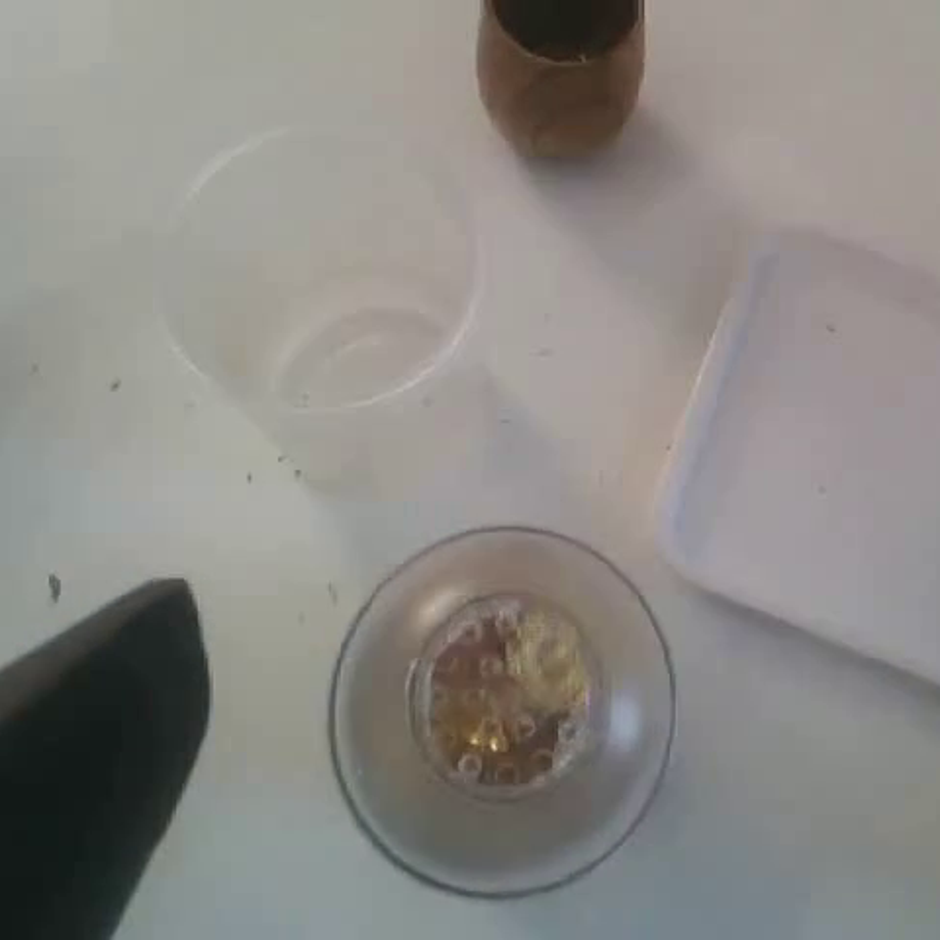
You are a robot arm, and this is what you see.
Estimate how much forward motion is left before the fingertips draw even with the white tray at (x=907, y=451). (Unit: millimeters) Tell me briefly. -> 290 mm in the pointing direction.
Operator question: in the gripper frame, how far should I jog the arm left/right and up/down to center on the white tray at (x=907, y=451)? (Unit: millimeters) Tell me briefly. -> Move the gripper 141 mm right and 84 mm down.
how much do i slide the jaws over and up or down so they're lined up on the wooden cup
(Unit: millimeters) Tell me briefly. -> Jog 10 mm left and 76 mm up.
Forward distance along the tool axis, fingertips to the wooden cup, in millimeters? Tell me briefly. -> About 326 mm.
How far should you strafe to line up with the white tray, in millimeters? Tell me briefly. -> 141 mm right.
